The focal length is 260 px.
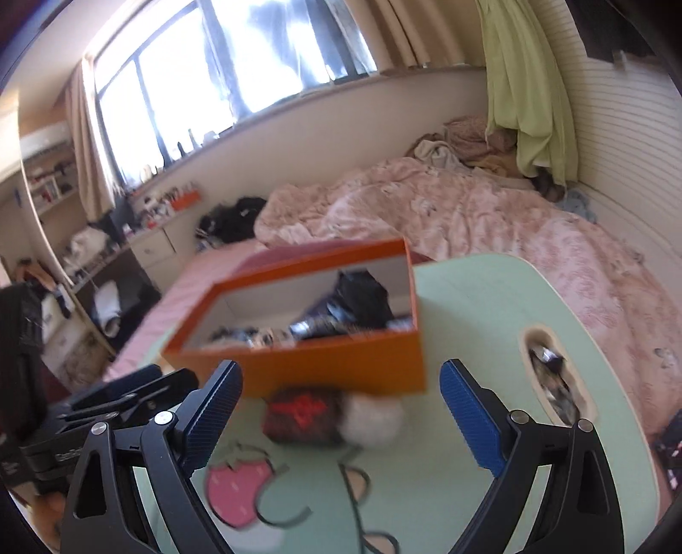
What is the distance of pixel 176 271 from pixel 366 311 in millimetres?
1474

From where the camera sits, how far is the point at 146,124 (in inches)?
47.70

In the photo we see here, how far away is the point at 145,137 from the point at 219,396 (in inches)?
84.66

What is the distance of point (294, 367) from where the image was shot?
6.68 inches

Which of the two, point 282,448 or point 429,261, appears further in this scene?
point 429,261

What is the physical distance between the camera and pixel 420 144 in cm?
102.7

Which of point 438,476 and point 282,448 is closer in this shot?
point 438,476

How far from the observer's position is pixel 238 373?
10.3 centimetres

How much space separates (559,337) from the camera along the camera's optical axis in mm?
159

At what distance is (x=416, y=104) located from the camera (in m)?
0.98

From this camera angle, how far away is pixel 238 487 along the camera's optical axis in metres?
0.15

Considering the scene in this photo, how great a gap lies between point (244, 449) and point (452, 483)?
160 mm

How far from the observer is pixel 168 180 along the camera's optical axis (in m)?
1.37

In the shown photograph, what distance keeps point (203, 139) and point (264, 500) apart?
1686mm

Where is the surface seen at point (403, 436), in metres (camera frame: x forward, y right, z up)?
(0.153, 0.042, -0.098)

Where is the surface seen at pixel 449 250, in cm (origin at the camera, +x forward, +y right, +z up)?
(61.3, 26.9, 9.7)

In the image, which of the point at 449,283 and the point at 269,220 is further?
the point at 269,220
